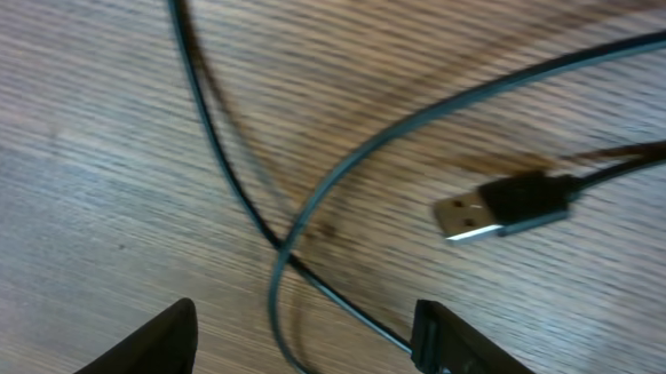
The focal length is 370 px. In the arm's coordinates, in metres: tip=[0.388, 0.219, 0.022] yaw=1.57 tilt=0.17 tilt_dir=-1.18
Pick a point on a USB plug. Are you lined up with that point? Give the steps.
USB plug: at (522, 201)
Where the gripper would land: (326, 242)
Gap right in the picture ≈ 0.049 m
Gap up in the picture ≈ 0.029 m
Picture right, in the arm's axes = (cos(yaw), sin(yaw)) = (cos(1.57), sin(1.57)) = (0.001, 1.000)
Picture up, in the arm's axes = (-sin(yaw), cos(yaw)) = (-1.000, 0.001)
Move = gap right × picture right + gap up × picture up = 0.049 × (0.001, 1.000) + 0.029 × (-1.000, 0.001) = (-0.029, 0.049) m
Target = tip + move = (0.388, 0.219) + (-0.029, 0.049) = (0.359, 0.268) m
Distance to move = √((-0.029)² + 0.049²) = 0.057 m
Lined up (within 0.02 m)? 0.057 ≥ 0.02, so no
